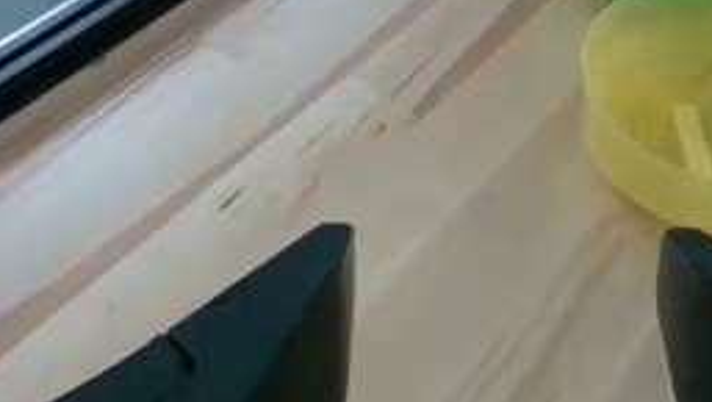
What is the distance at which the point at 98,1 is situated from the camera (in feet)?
1.432

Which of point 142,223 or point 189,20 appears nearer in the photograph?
point 142,223

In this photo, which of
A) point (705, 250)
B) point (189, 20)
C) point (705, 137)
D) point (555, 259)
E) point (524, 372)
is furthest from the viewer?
point (189, 20)

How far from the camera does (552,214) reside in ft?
1.230

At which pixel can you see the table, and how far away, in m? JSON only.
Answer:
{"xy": [464, 164], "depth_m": 0.392}

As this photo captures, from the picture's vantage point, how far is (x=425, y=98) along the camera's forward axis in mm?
415

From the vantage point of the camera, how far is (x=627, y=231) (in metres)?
0.368

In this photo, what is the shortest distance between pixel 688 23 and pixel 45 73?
0.970 ft

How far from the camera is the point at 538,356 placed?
339 mm

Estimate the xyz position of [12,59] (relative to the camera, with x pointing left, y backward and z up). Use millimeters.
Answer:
(154, -416, 65)

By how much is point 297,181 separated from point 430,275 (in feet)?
0.238

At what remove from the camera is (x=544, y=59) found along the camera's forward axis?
1.403 ft

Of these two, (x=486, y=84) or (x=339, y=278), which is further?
(x=486, y=84)

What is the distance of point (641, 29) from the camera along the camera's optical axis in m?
0.394

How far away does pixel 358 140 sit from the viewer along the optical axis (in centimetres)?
40.2

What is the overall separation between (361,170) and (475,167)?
0.050 meters

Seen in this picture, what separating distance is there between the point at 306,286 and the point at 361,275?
0.900 ft

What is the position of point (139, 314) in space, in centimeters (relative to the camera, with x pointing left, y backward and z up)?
(8.1, -35.8, -4.2)
